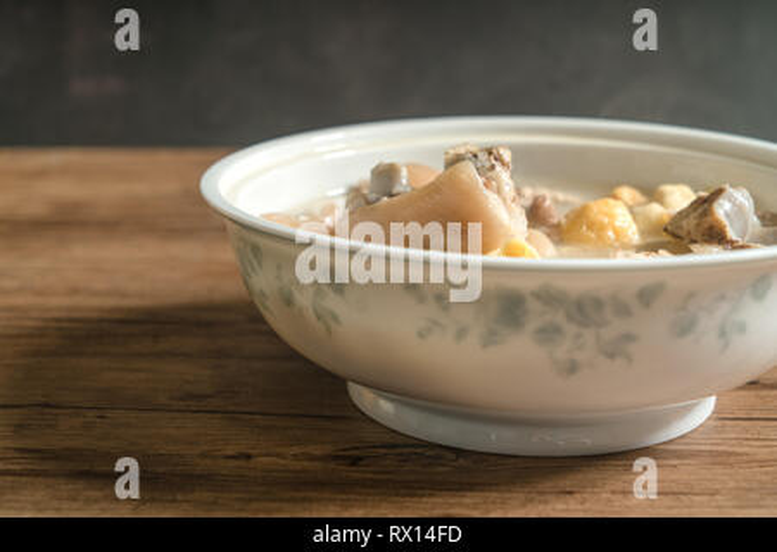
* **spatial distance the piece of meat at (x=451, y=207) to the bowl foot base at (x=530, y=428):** 8.0 cm
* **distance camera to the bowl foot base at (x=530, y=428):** 50.2 cm
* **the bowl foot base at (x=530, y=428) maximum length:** 11.5 cm
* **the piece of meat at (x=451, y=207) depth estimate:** 52.0 cm
